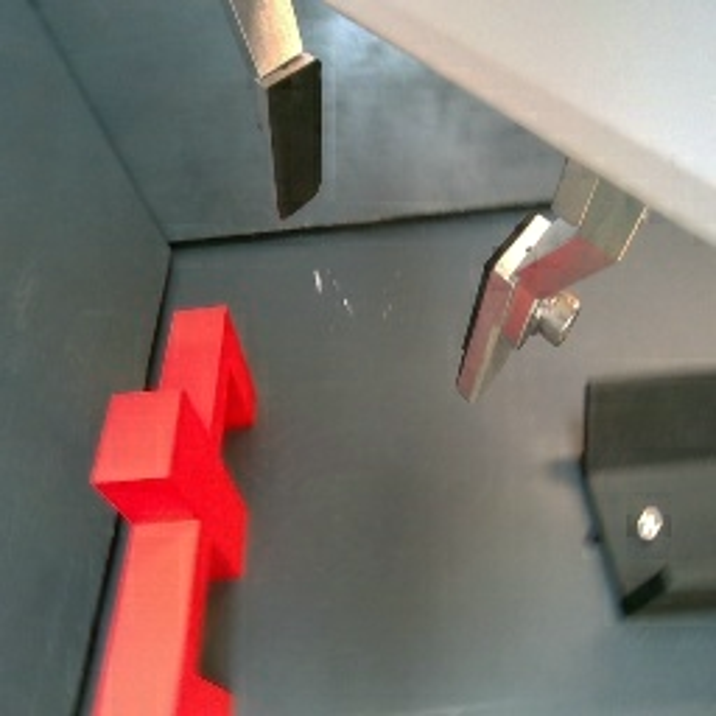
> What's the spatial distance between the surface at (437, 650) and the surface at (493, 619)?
3.2 cm
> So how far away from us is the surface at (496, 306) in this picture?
11.4 cm
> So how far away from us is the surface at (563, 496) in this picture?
25.0 cm
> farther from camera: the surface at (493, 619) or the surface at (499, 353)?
the surface at (493, 619)
